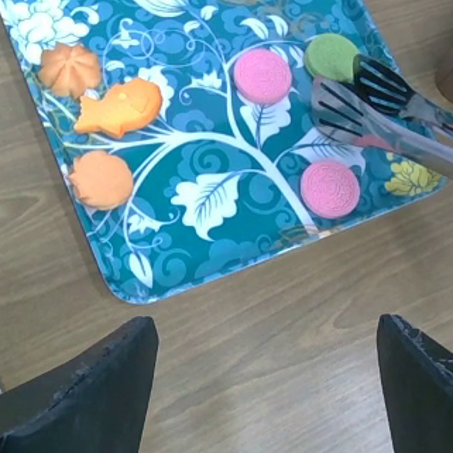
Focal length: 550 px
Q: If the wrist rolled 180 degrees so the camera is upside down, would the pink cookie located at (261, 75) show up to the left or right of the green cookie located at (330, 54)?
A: right
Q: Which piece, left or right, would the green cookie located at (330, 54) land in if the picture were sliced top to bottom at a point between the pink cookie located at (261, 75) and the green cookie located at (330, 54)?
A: right
